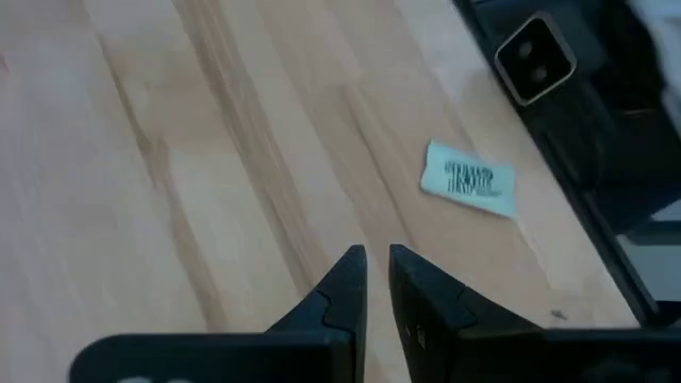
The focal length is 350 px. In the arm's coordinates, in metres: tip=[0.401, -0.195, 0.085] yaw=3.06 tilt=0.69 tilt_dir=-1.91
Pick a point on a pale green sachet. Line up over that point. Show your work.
Pale green sachet: at (460, 179)
Where the gripper would land: (330, 276)
Error right in the picture ≈ 0.082 m
Error up in the picture ≈ 0.061 m
Picture right, in the arm's axes = (cos(yaw), sin(yaw)) = (cos(3.06), sin(3.06)) = (-0.997, 0.082)
Picture up, in the arm's axes = (-sin(yaw), cos(yaw)) = (-0.082, -0.997)
Move = error right × picture right + error up × picture up = 0.082 × (-0.997, 0.082) + 0.061 × (-0.082, -0.997) = (-0.087, -0.054) m
Goal = tip + move = (0.401, -0.195) + (-0.087, -0.054) = (0.314, -0.249) m
Distance to move = √((-0.087)² + (-0.054)²) = 0.102 m
Lined up already (within 0.02 m)? 0.102 ≥ 0.02, so no
